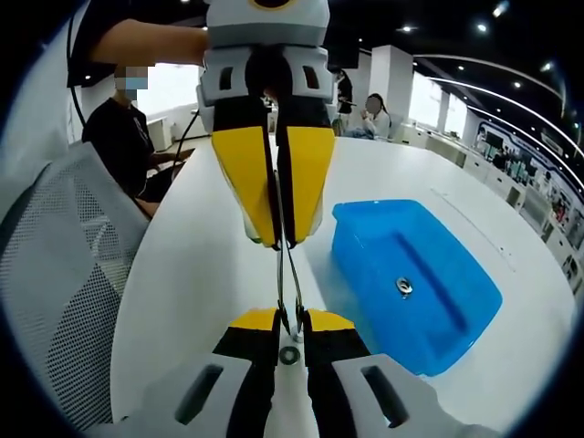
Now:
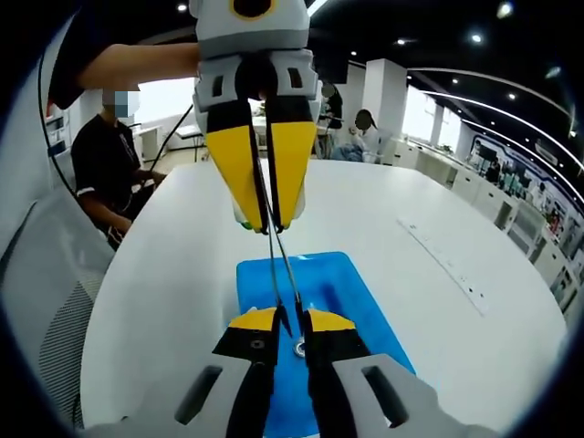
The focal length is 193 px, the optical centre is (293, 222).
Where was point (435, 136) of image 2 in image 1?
[442, 122]
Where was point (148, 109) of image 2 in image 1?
[152, 98]
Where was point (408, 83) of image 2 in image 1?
[414, 69]
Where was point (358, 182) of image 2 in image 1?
[387, 157]
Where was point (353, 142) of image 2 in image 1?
[364, 126]
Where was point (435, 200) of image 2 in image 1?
[455, 177]
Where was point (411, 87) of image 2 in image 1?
[416, 73]
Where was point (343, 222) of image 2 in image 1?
[389, 187]
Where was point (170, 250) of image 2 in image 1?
[224, 212]
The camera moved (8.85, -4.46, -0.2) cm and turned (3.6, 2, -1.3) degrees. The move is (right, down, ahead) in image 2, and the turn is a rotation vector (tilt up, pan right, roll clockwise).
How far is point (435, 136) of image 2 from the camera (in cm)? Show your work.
Same point in image 1: (442, 122)
Lens distortion: too large to triangulate
Depth ≈ 402.8 cm
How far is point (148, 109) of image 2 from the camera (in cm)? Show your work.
Same point in image 1: (152, 98)
Lens distortion: too large to triangulate
Depth ≈ 274.9 cm
